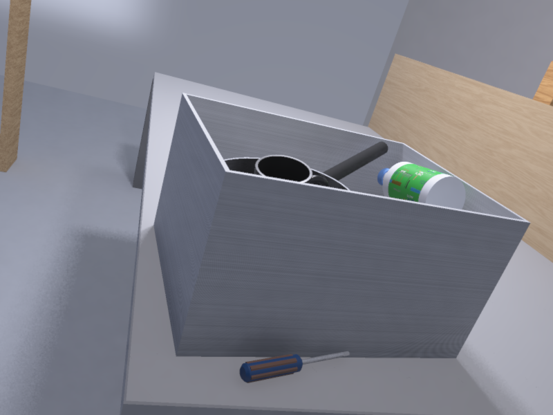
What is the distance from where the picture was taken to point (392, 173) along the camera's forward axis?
0.720 meters

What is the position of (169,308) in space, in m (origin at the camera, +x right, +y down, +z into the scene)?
(-0.132, 0.123, 0.579)

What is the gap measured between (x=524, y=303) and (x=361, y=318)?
19.92 inches

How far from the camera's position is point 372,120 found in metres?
2.245

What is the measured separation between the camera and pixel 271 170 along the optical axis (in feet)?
2.159

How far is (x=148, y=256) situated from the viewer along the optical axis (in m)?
0.677

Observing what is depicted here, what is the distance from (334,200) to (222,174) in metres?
0.121

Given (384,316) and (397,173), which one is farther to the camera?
(397,173)

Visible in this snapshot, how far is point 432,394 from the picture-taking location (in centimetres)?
58.3

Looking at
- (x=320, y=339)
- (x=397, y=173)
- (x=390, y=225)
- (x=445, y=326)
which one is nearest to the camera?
(x=390, y=225)

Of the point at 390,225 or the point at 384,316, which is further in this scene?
the point at 384,316

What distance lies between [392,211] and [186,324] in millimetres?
251

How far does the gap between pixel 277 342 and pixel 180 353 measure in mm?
111

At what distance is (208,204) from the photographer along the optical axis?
474 mm

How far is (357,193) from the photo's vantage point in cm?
49.1

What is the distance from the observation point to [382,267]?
548 millimetres

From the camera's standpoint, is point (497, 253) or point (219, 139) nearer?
point (497, 253)

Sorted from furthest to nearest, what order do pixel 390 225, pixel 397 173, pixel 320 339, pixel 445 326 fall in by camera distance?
pixel 397 173 > pixel 445 326 > pixel 320 339 > pixel 390 225

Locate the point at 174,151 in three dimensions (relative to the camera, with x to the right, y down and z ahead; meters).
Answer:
(-0.147, -0.080, 0.682)

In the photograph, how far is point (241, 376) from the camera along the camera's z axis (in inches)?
19.96

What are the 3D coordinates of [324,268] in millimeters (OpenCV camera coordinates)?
(53, 67, 522)

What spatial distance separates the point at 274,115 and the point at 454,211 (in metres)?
0.322

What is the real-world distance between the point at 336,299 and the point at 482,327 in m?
0.366
